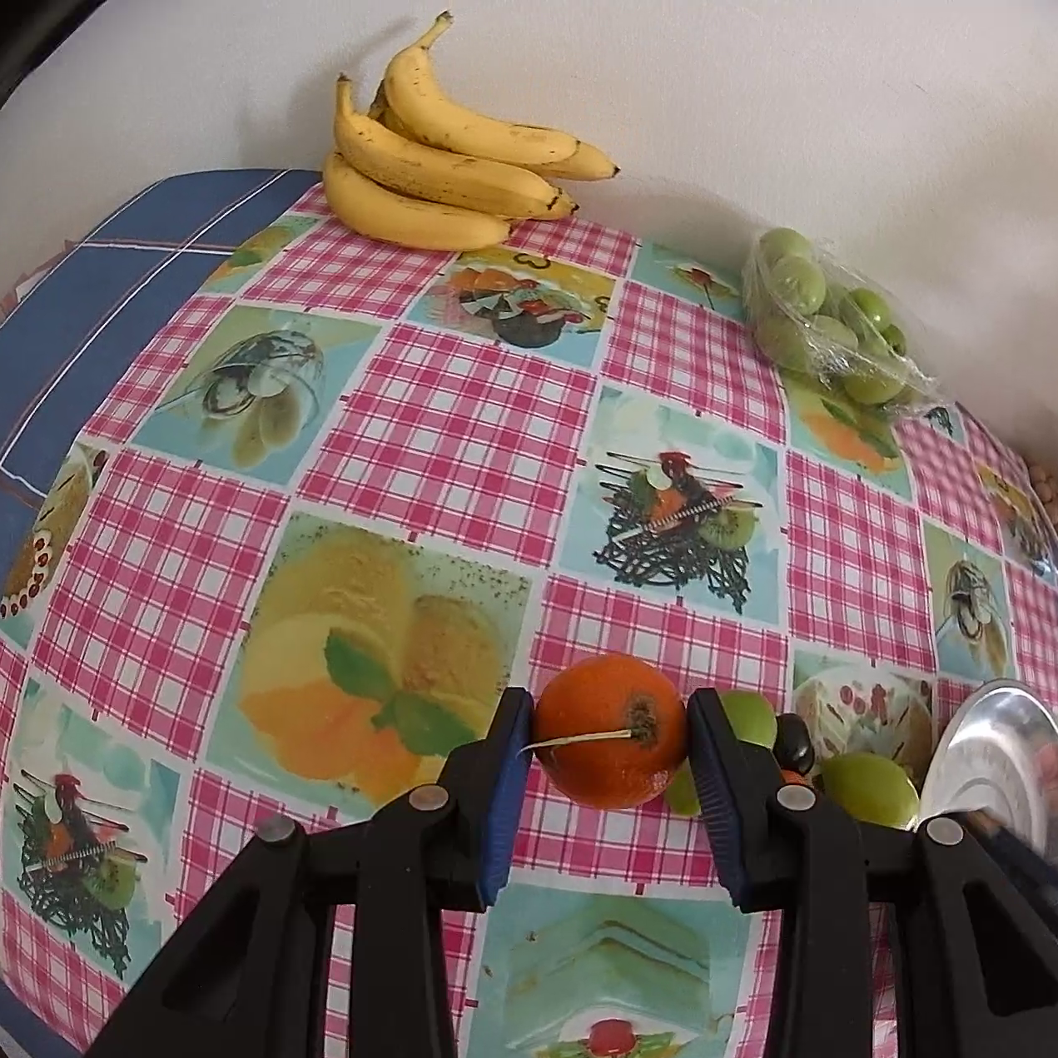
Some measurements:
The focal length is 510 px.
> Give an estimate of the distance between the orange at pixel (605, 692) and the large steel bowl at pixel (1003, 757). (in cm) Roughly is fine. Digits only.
34
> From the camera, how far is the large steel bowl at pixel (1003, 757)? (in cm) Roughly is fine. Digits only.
26
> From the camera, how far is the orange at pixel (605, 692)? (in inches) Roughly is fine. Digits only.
4
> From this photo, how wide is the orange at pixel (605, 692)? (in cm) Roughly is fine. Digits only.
4
